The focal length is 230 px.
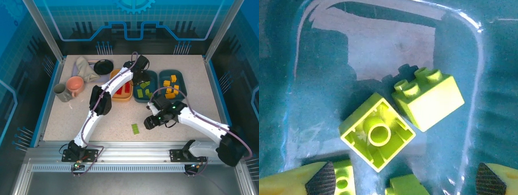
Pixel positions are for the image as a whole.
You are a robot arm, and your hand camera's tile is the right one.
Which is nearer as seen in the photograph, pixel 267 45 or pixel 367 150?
pixel 267 45

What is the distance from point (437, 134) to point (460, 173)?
0.043 metres

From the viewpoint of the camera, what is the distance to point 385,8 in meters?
0.138

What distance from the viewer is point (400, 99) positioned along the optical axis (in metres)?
0.133

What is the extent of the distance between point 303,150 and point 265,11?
8.2cm

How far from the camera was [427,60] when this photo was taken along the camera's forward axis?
0.504ft

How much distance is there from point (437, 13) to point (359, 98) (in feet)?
0.252

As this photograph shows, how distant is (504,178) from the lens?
0.072 meters

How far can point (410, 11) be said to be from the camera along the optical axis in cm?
14.3

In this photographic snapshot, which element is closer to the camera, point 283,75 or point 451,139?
point 283,75

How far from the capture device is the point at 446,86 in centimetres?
12.6

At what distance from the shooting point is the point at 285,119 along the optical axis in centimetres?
13.4

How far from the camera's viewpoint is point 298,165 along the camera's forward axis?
5.61 inches

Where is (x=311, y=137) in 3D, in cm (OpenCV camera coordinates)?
(-4.7, 2.4, 14.2)

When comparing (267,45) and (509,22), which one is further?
(509,22)

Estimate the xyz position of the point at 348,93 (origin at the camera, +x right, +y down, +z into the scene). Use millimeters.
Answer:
(-25, -2, 143)

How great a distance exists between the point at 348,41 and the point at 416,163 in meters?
0.100

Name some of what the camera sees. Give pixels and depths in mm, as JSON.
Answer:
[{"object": "upside-down green brick", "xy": [376, 131], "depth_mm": 139}]
